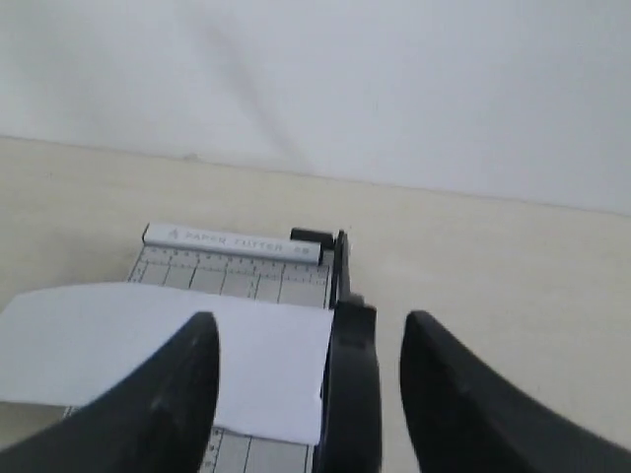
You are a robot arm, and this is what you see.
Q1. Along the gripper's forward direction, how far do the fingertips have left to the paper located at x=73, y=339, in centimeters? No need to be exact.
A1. About 23cm

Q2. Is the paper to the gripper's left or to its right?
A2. Left

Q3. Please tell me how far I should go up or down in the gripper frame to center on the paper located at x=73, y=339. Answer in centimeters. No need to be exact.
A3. Down: 16cm

